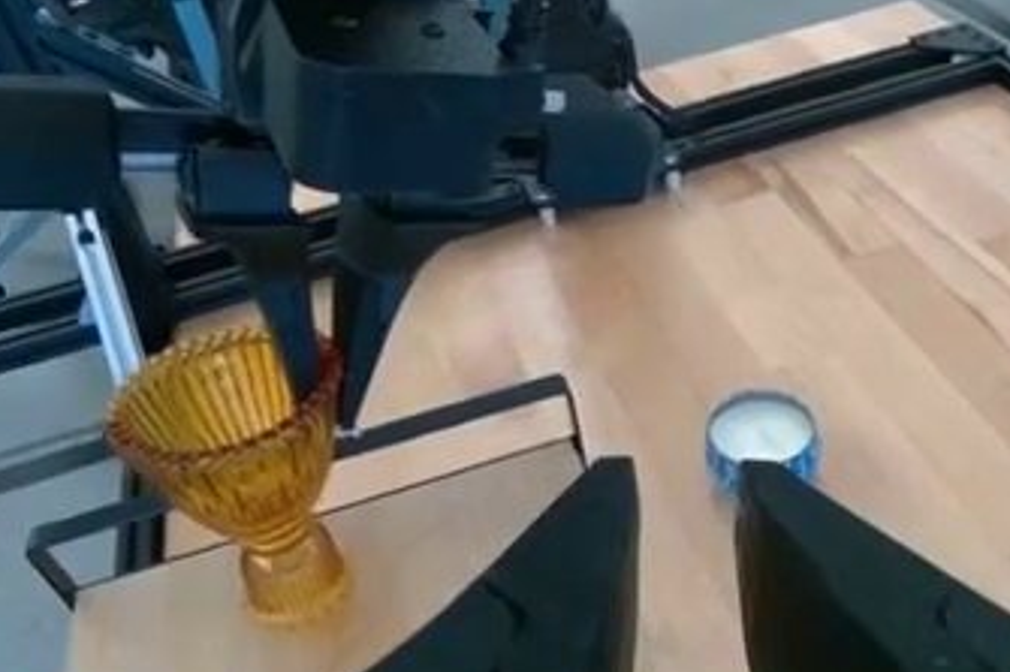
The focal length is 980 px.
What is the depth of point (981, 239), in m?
0.69
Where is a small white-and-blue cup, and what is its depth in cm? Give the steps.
Pixel: (761, 435)
Opposite edges: (707, 450), (816, 429)
Size in pixels = √((816 − 707)² + (450 − 429)²) = 111 px
Physical size ≈ 6.1 cm
Distance from the camera = focal length × physical size / size in pixels = 980 × 6.1 / 111 = 53.9 cm
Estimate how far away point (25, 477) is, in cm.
184.6
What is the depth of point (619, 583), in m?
0.08
